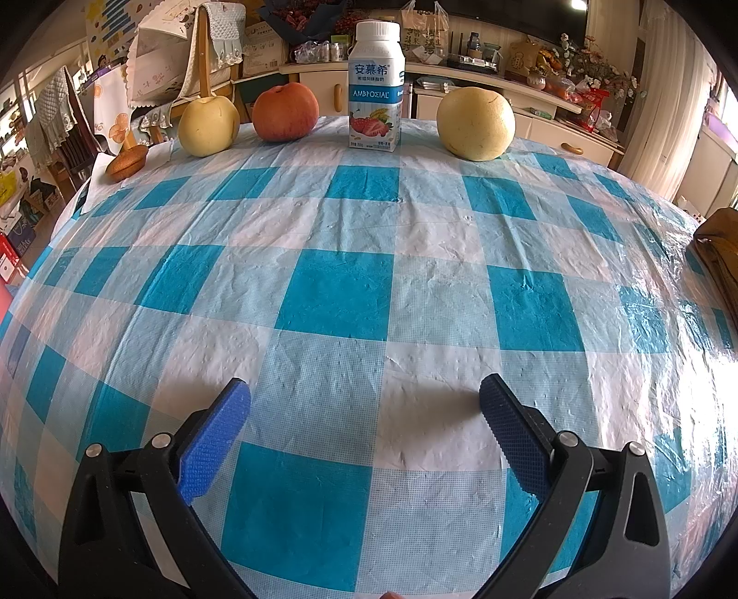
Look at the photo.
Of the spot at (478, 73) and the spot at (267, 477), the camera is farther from the spot at (478, 73).
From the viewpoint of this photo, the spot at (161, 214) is 21 cm away.
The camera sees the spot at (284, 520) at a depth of 8 cm.
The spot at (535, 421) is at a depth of 7 cm.
